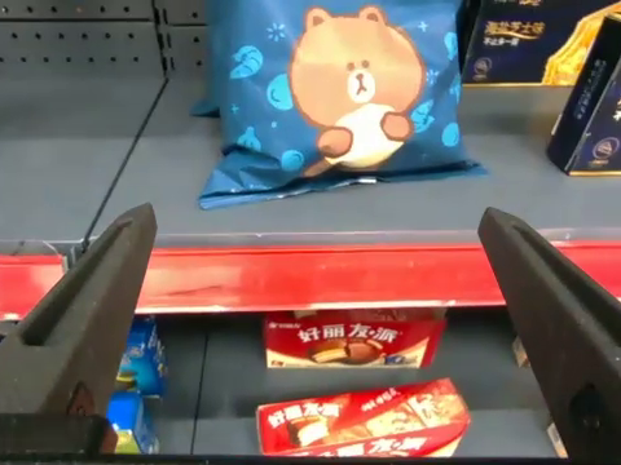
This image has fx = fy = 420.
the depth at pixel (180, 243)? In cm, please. 26.7 centimeters
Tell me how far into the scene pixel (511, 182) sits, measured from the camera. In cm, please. 33.5 centimeters
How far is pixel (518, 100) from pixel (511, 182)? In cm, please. 20.2 centimeters
